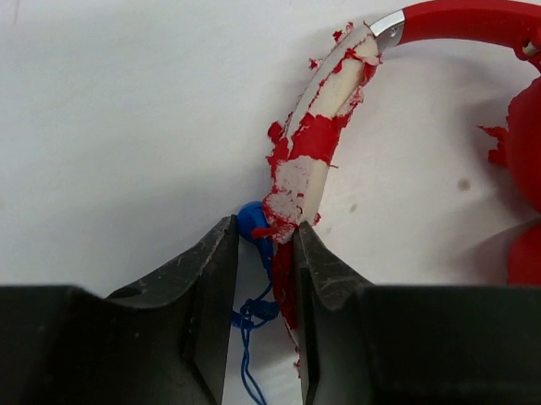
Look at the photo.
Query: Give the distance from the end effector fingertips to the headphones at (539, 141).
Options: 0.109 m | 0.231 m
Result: 0.109 m
